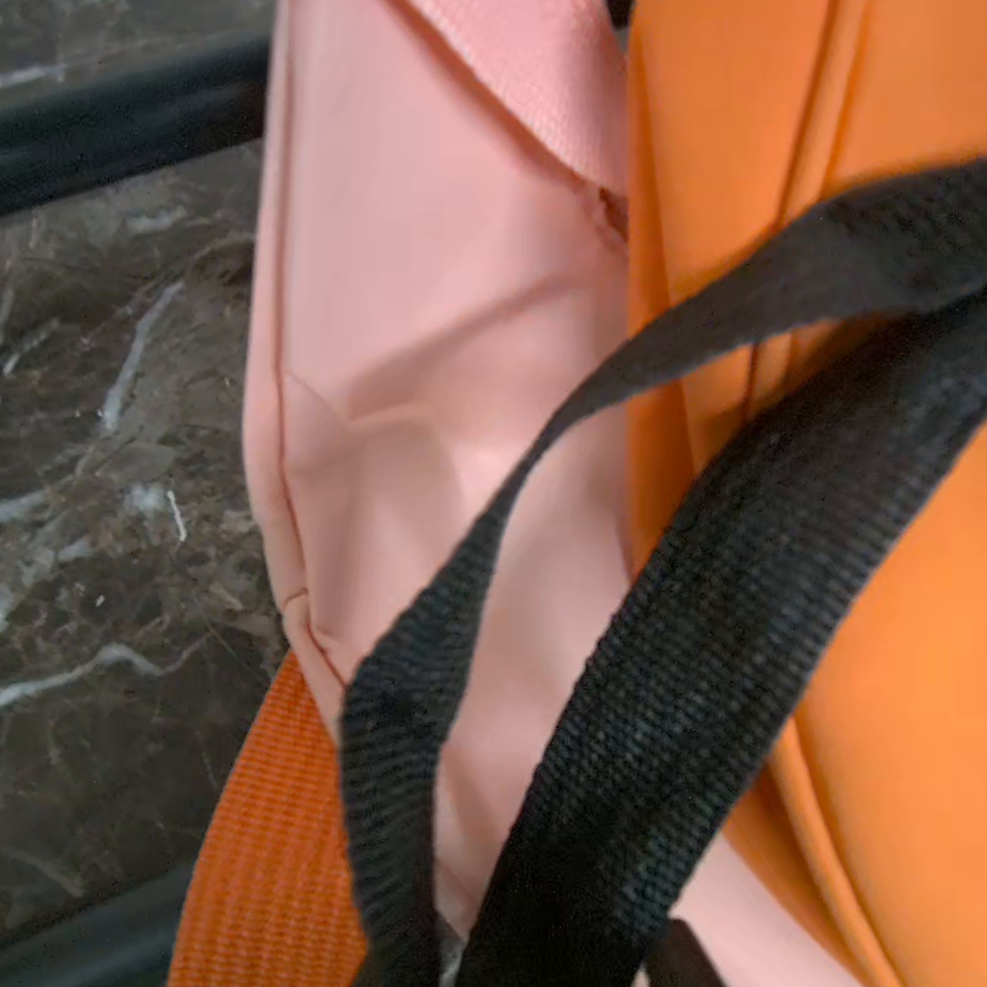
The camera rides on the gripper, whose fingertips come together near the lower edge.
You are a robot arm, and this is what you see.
Does the extended centerline of the gripper come within 50 millimeters of the strap seen at (907, 244)? No
Along the approach vector, what's the offset from the TCP to the strap seen at (907, 244), in mm? Number only. 29
